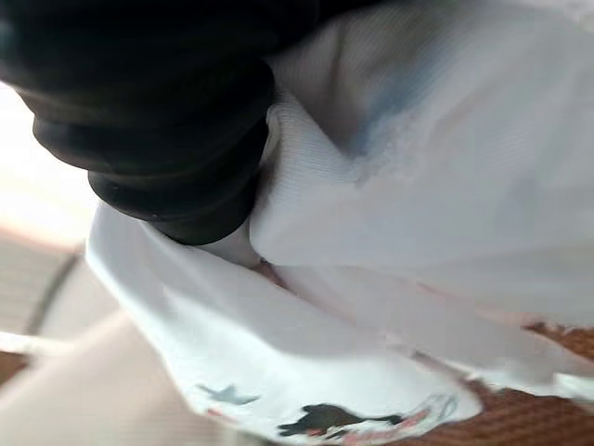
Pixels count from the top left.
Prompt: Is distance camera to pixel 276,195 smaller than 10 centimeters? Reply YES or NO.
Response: YES

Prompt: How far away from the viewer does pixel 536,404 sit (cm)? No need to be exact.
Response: 19 centimeters

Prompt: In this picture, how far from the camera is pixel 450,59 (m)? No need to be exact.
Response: 0.07 meters

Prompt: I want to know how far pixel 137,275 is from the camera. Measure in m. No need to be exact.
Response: 0.08 meters

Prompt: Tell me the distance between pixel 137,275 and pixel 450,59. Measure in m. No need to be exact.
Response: 0.09 meters

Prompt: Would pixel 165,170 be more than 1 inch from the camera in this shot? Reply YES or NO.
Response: YES

